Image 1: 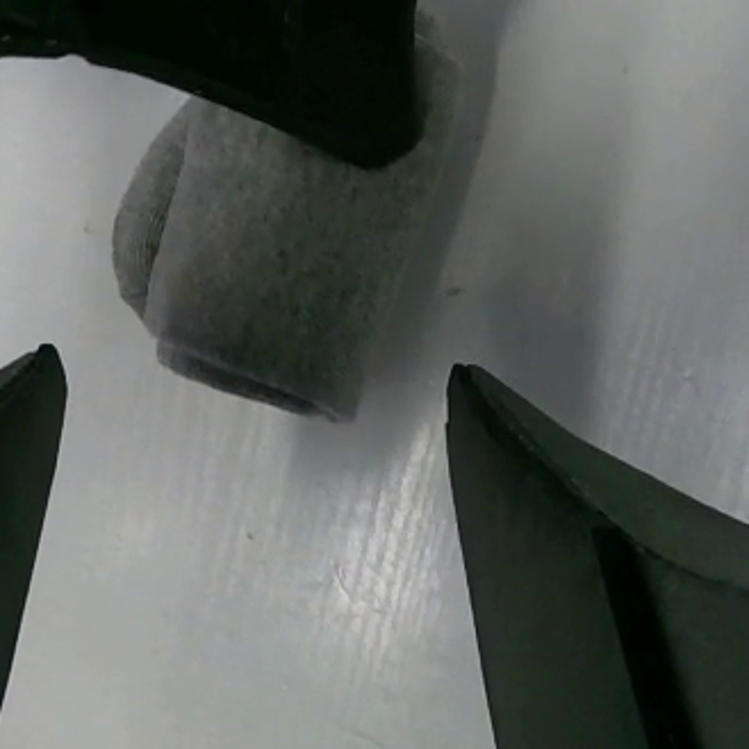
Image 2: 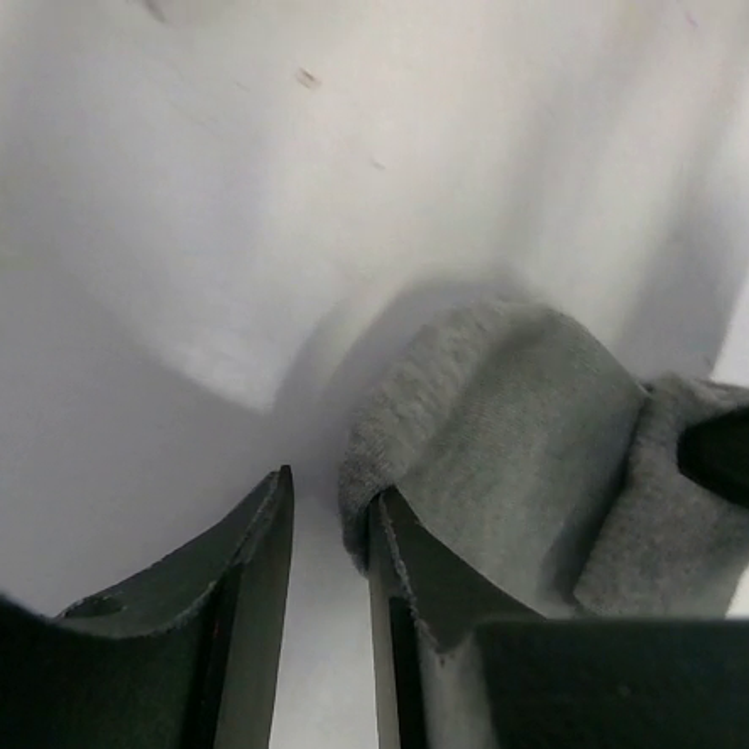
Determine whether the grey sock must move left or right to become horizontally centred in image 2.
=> left
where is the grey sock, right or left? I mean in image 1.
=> left
